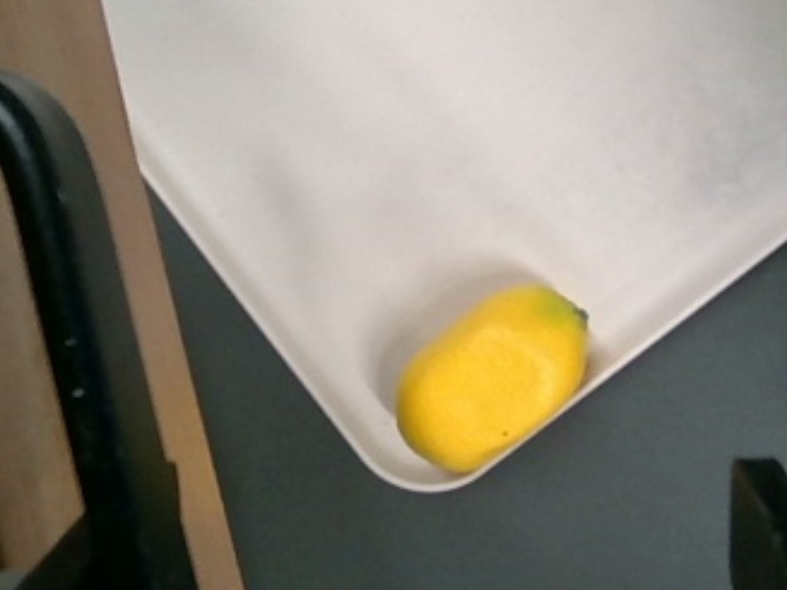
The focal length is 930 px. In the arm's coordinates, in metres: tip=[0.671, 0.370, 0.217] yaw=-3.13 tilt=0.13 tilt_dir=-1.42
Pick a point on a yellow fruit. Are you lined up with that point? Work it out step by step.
Yellow fruit: pixel (492, 381)
Where the gripper would land: (495, 297)
Error right in the picture ≈ -0.001 m
Error up in the picture ≈ -0.029 m
Picture right, in the arm's axes = (cos(yaw), sin(yaw)) = (cos(-3.13), sin(-3.13)) = (-1.000, -0.012)
Picture up, in the arm's axes = (-sin(yaw), cos(yaw)) = (0.012, -1.000)
Move = error right · picture right + error up · picture up = -0.001 · (-1.000, -0.012) + (-0.029) · (0.012, -1.000) = (0.001, 0.029) m
New position = tip + move = (0.671, 0.370) + (0.001, 0.029) = (0.672, 0.399) m
Distance to move = √(0.001² + 0.029²) = 0.029 m
Lined up (within 0.02 m)? 0.029 ≥ 0.02, so no
